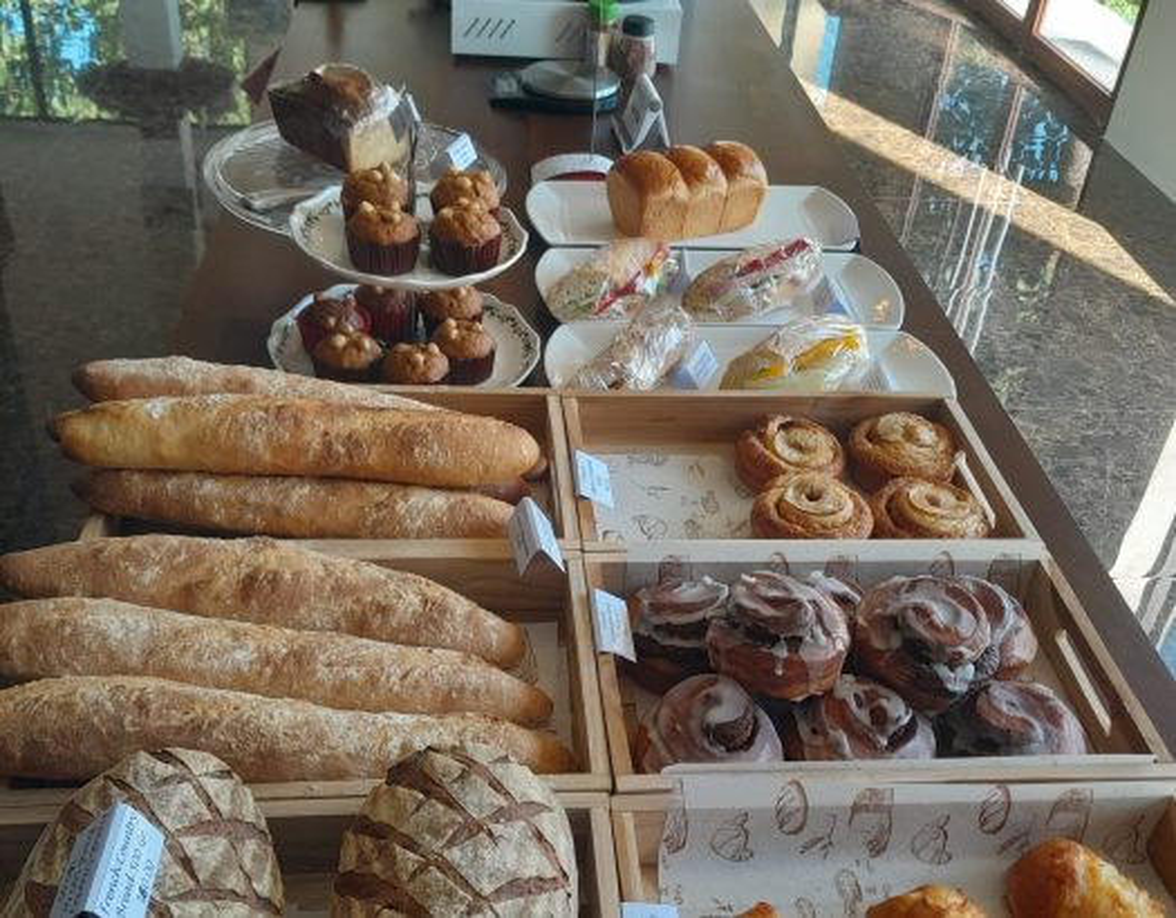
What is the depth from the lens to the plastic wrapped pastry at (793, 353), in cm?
165.4
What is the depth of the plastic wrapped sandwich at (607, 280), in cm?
185.6
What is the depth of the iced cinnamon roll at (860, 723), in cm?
111.0
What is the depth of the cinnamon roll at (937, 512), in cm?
139.6
